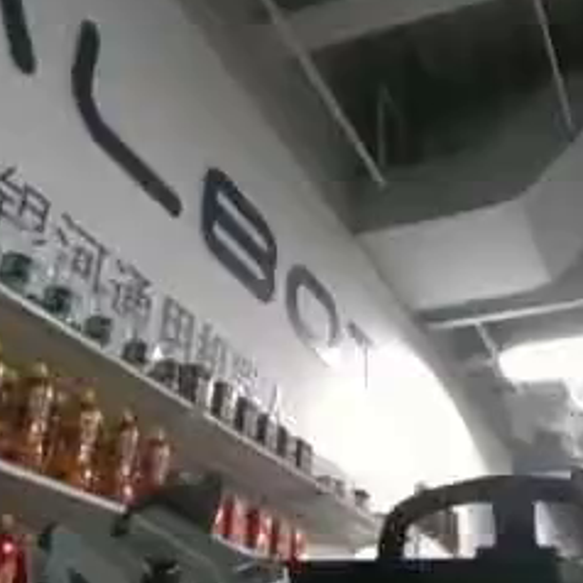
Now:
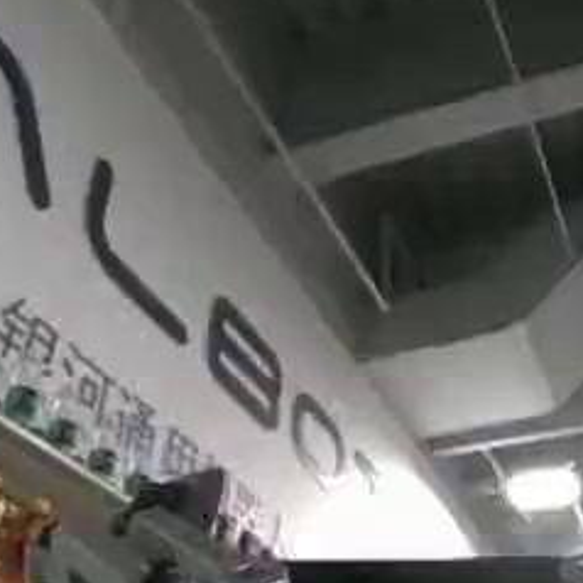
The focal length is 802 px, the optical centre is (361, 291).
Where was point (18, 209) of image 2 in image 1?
[2, 72]
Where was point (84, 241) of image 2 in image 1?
[71, 107]
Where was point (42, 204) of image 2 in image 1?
[27, 67]
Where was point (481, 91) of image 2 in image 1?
out of view
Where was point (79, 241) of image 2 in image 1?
[66, 107]
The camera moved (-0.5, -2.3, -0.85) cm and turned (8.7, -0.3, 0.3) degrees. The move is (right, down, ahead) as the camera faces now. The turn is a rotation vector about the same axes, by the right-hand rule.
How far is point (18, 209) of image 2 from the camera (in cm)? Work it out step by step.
Match in image 1: (2, 72)
Lens distortion: small
With the camera's turn undone = (2, 72) rotated by (-8.7, 0.3, -0.3) degrees = (16, 201)
Shift in y = 201 - 209 = -8 px, too small to triangulate
Depth ≈ 215.9 cm
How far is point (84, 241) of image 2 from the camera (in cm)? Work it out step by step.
Match in image 1: (71, 107)
Lens distortion: small
With the camera's turn undone = (71, 107) rotated by (-8.7, 0.3, -0.3) degrees = (82, 233)
Shift in y = 233 - 241 = -8 px, too small to triangulate
Depth ≈ 238.1 cm
